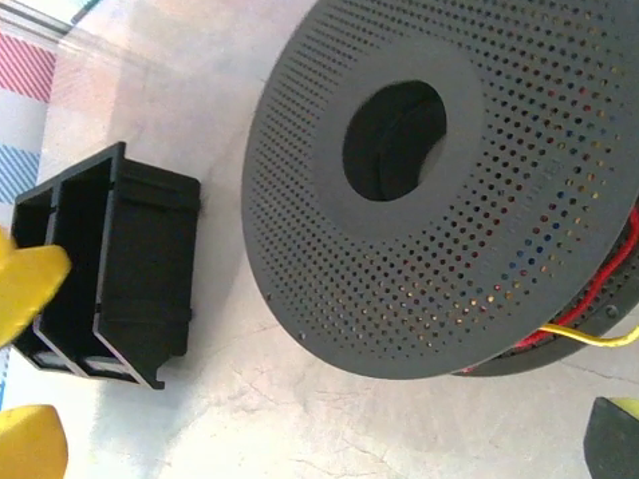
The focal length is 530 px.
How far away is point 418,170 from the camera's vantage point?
28.1 centimetres

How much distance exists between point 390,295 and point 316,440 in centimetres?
14.3

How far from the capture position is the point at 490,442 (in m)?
0.239

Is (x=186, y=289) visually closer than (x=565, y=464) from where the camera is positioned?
No

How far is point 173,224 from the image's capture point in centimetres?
41.9

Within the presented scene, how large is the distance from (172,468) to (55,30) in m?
0.739

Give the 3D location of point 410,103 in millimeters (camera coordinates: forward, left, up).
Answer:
(244, -42, 63)

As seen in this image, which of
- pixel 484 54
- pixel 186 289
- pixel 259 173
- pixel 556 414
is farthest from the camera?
pixel 186 289

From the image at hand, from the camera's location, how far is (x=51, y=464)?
9.1 cm

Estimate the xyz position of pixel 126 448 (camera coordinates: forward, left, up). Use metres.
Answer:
(0.458, 0.168, -0.183)

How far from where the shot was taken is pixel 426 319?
0.196 metres

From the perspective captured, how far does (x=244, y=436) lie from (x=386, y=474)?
11.8 centimetres

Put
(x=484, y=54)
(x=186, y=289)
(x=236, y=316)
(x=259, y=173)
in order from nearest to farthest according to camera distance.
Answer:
1. (x=484, y=54)
2. (x=259, y=173)
3. (x=236, y=316)
4. (x=186, y=289)

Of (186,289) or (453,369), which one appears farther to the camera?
(186,289)

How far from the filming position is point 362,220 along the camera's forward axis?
22.6 cm

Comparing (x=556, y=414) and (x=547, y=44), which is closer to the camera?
(x=547, y=44)

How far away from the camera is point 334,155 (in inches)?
9.64

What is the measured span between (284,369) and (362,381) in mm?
64

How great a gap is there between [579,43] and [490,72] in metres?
0.031

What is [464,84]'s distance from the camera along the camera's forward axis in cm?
20.2

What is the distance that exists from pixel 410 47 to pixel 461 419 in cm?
17.2

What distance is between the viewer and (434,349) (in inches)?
7.53

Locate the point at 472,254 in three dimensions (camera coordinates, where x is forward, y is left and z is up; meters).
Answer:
(0.188, -0.054, -0.005)
